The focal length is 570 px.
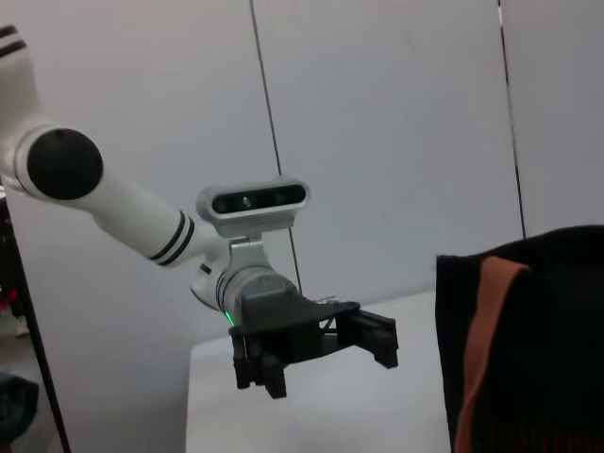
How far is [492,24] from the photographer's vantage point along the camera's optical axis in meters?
0.927

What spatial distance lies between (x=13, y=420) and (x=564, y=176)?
115.8 cm

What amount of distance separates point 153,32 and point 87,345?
474 millimetres

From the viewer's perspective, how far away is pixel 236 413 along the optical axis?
24.98 inches

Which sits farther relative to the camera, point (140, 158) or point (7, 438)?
point (7, 438)

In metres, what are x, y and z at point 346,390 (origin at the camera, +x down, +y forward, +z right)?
(0.182, 0.643, 0.043)

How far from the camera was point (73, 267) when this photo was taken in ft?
2.782

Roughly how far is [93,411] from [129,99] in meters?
0.474

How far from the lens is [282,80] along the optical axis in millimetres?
878

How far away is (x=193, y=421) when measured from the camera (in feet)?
2.082

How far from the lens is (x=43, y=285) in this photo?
844mm

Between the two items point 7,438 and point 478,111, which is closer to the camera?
point 478,111

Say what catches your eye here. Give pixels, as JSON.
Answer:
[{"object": "bag", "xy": [538, 350]}]

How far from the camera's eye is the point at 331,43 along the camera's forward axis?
0.885 m

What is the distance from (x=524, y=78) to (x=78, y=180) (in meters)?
0.714

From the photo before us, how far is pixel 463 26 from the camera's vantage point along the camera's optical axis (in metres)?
0.920

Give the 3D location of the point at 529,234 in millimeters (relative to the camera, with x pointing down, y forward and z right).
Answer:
(11, 967, 372)
